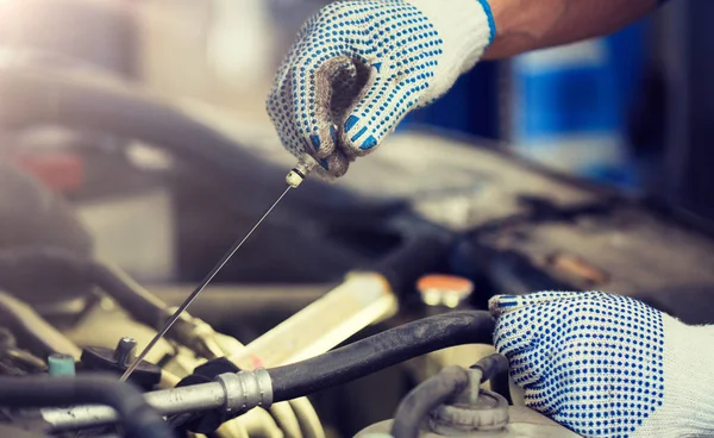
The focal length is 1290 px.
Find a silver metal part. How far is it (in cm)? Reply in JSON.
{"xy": [176, 401], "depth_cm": 86.4}
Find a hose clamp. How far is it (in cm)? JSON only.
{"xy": [246, 390], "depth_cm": 88.3}
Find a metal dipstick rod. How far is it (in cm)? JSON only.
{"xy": [223, 262], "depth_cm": 102.0}
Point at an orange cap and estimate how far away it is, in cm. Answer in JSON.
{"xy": [444, 289], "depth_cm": 115.5}
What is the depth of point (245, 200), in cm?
154.0
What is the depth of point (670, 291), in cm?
120.1
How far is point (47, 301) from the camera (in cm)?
124.4
